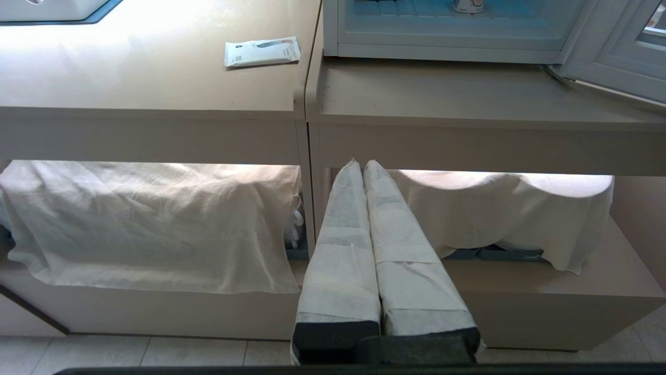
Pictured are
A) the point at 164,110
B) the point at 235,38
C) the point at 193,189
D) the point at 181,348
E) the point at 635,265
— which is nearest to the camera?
the point at 164,110

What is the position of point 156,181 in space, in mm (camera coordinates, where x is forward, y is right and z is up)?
(793, -414, 21)

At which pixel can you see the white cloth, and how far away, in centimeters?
(145,218), 78.5 centimeters

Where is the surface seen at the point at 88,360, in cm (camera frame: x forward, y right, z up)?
(105.2, -76.5, -52.9)

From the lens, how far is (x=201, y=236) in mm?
790

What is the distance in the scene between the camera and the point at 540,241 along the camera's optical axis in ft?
2.56

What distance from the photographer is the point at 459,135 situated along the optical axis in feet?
1.52

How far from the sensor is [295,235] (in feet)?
2.70

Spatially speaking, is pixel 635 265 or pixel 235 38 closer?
pixel 235 38

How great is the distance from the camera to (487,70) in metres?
0.53

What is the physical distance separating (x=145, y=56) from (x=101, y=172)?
38.8 cm

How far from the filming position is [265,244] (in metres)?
0.78

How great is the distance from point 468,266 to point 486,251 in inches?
2.24

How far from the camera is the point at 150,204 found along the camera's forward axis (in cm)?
77.5

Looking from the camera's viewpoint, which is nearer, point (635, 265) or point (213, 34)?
point (213, 34)

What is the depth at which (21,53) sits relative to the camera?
22.32 inches

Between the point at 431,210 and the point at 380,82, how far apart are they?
1.123 ft

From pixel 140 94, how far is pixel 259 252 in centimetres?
42.2
